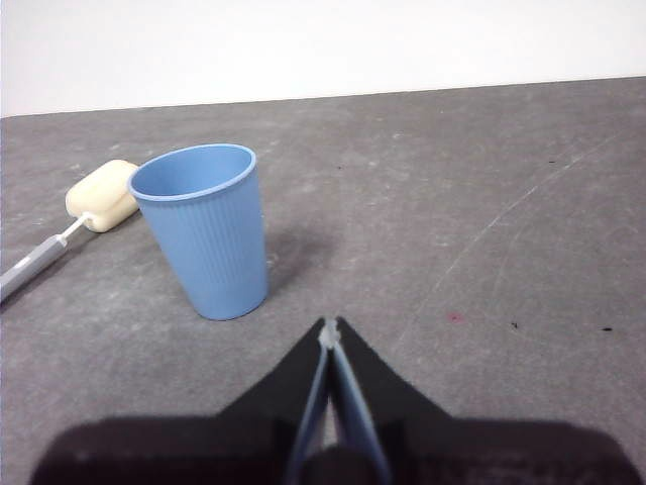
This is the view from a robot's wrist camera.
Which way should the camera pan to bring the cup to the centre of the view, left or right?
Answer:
left
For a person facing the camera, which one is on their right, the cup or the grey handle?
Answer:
the grey handle
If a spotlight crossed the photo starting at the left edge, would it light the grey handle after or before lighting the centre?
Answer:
before
